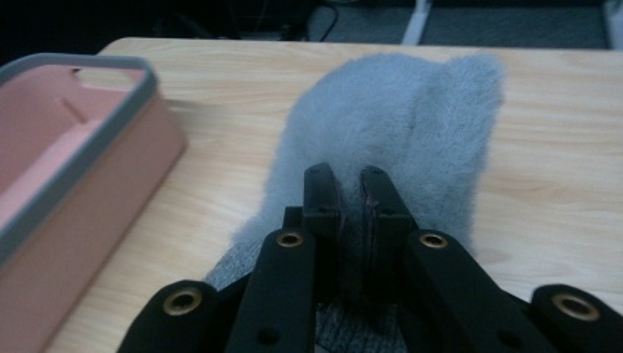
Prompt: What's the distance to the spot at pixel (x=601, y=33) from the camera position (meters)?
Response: 1.267 meters

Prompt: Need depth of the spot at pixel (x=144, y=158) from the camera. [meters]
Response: 0.283 meters

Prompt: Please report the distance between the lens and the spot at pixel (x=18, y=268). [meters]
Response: 0.201 meters

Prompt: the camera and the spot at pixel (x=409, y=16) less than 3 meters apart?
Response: yes

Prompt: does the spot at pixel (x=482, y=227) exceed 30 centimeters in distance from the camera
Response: no

